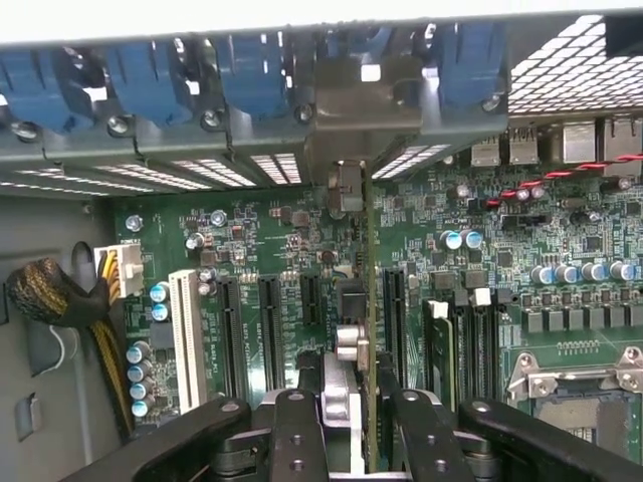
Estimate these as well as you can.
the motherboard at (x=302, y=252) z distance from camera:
19.5 cm
